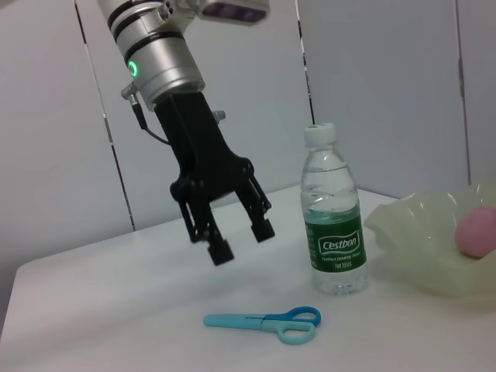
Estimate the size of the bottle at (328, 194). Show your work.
Real size ≈ 17.9 cm
Edge pixels: (319, 125), (343, 295)
Apparent size = sqrt((343 - 319)^2 + (295 - 125)^2) = 172 px
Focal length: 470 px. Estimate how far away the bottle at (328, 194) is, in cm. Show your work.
Distance = focal length * real size / apparent size = 470 * 17.9 / 172 = 48.9 cm
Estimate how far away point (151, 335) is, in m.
0.49
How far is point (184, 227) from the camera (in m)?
0.84
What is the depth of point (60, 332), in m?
0.54
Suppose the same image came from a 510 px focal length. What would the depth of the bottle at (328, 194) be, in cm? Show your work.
Distance = focal length * real size / apparent size = 510 * 17.9 / 172 = 53.1 cm
